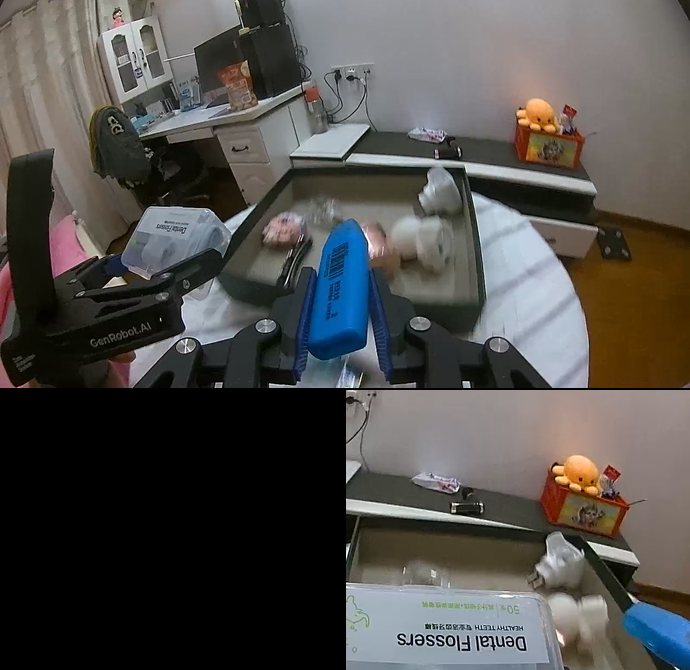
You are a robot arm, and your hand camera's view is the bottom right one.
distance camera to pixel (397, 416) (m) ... 1.235
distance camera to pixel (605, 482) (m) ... 1.449
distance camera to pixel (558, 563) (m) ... 0.387
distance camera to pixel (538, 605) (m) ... 0.109
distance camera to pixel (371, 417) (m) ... 1.212
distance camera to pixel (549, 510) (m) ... 1.381
